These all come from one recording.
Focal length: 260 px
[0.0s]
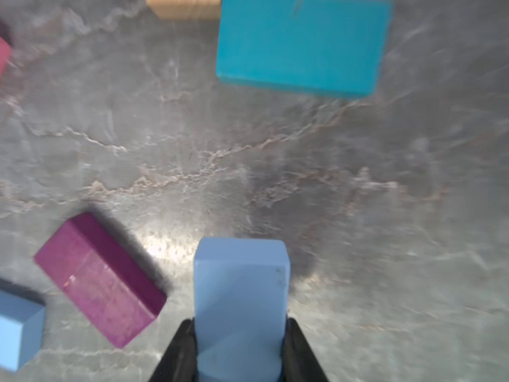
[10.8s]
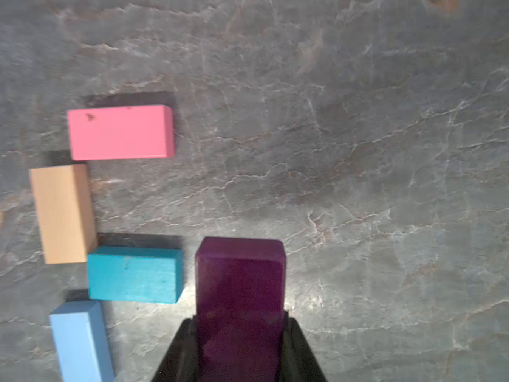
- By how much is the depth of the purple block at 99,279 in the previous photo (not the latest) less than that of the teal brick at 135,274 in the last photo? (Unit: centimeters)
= 4.7
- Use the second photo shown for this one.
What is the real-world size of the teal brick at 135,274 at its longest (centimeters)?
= 6.3
